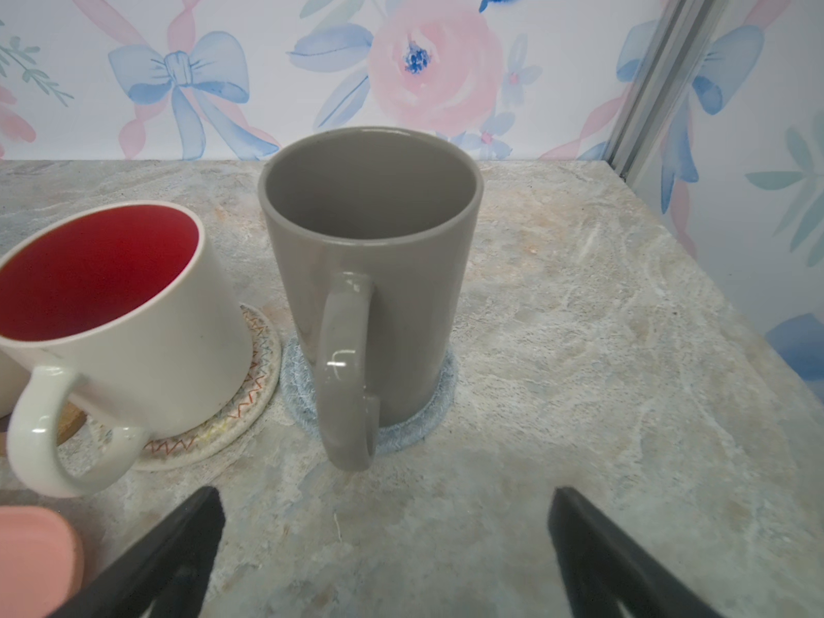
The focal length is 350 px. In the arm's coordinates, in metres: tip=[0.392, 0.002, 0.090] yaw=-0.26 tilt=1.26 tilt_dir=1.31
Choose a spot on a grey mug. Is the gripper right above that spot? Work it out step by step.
Grey mug: at (369, 196)
Going straight down, the gripper lands at: (390, 574)
Error right in the picture ≈ -0.013 m
Error up in the picture ≈ 0.122 m
Picture right, in the arm's axes = (cos(yaw), sin(yaw)) = (cos(-0.26), sin(-0.26)) = (0.966, -0.257)
Picture up, in the arm's axes = (-sin(yaw), cos(yaw)) = (0.257, 0.966)
Move = error right * picture right + error up * picture up = -0.013 * (0.966, -0.257) + 0.122 * (0.257, 0.966) = (0.019, 0.121) m
New position = tip + move = (0.392, 0.002) + (0.019, 0.121) = (0.411, 0.123) m
Distance to move = sqrt(0.019^2 + 0.121^2) = 0.122 m
Lined up (within 0.02 m)? 0.122 >= 0.02, so no
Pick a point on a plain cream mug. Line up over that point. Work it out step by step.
Plain cream mug: at (53, 299)
Going straight down, the gripper lands at: (390, 574)
Error right in the picture ≈ -0.161 m
Error up in the picture ≈ 0.085 m
Picture right, in the arm's axes = (cos(yaw), sin(yaw)) = (cos(-0.26), sin(-0.26)) = (0.966, -0.257)
Picture up, in the arm's axes = (-sin(yaw), cos(yaw)) = (0.257, 0.966)
Move = error right * picture right + error up * picture up = -0.161 * (0.966, -0.257) + 0.085 * (0.257, 0.966) = (-0.134, 0.123) m
New position = tip + move = (0.392, 0.002) + (-0.134, 0.123) = (0.258, 0.125) m
Distance to move = sqrt((-0.134)^2 + 0.123^2) = 0.182 m
Already lined up (within 0.02 m)? 0.182 >= 0.02, so no
